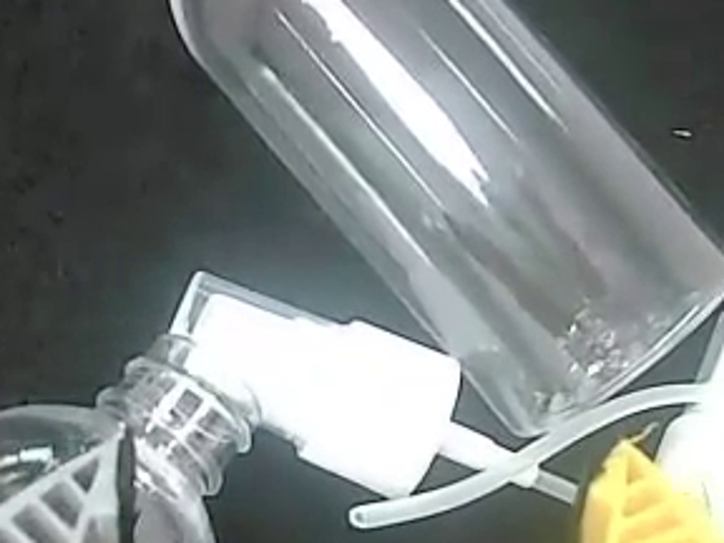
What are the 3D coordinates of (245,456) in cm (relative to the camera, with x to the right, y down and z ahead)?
(-1.8, 2.9, 18.0)

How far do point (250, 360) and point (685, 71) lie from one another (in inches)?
4.60

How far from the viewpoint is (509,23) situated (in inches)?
7.17

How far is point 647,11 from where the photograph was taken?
0.782 feet

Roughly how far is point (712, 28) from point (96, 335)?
0.142 meters

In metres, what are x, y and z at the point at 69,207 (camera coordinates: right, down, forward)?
(-0.048, -0.011, 0.185)

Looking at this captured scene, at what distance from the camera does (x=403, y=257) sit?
0.591 feet

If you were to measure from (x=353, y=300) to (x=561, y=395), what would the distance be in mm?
39

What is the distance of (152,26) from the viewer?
0.664 ft

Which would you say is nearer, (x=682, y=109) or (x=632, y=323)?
(x=632, y=323)

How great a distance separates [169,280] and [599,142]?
0.232ft

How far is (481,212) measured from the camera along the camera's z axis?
0.572ft

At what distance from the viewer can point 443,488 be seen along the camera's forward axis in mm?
183

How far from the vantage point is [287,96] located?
0.589 ft

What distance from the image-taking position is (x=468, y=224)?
17.5 cm

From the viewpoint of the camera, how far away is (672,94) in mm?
233

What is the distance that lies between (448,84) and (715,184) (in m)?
0.077

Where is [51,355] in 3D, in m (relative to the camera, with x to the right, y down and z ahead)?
(-0.049, 0.013, 0.176)
